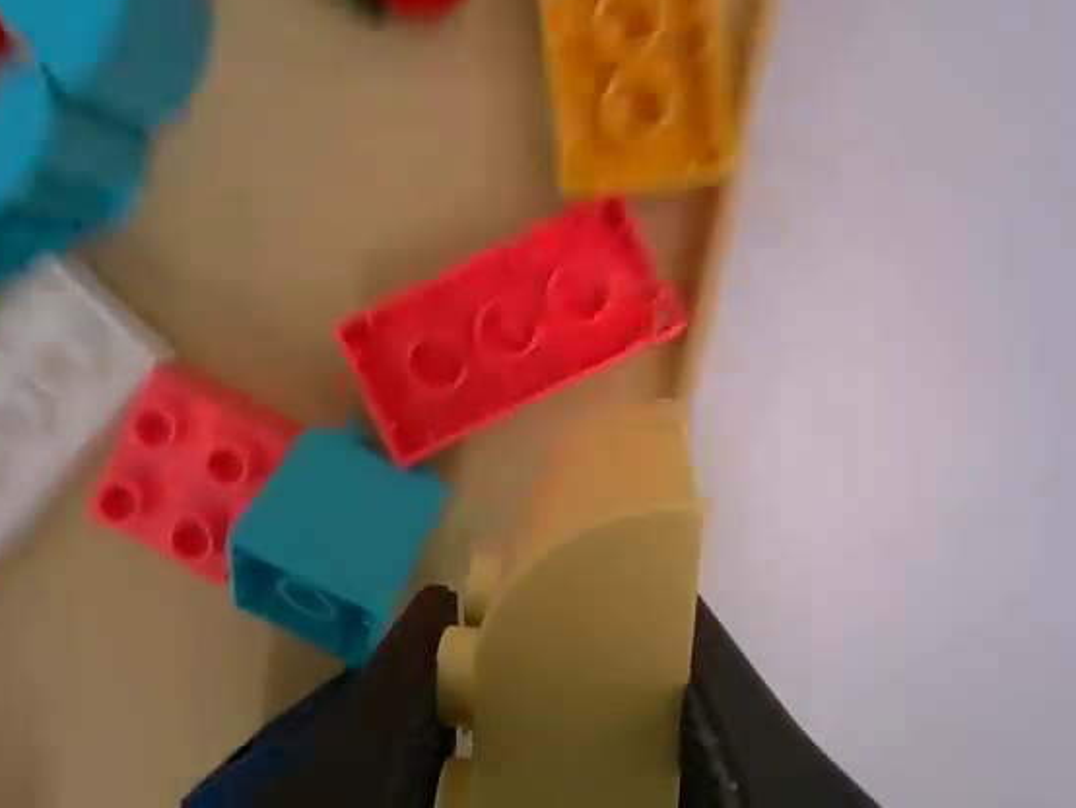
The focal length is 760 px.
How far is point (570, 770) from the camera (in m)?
0.071
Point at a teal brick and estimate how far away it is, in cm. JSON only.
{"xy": [327, 544], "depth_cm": 13.9}
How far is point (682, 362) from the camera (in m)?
0.163
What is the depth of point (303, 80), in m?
0.166
